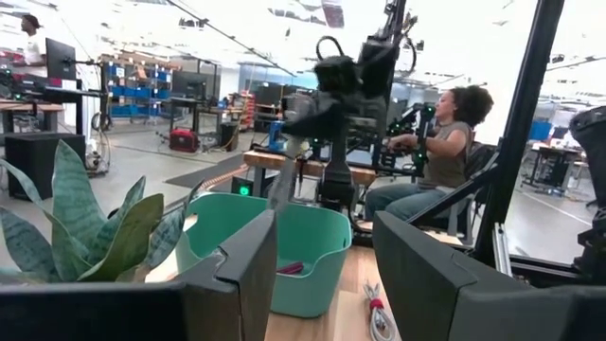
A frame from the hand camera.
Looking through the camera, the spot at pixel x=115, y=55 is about 476.2 cm away.
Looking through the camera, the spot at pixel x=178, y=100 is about 534.7 cm away.
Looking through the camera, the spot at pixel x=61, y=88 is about 340.7 cm away.
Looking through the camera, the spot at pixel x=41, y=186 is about 271.1 cm away.
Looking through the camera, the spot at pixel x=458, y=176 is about 170.8 cm away.
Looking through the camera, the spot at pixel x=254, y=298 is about 7.4 cm away.
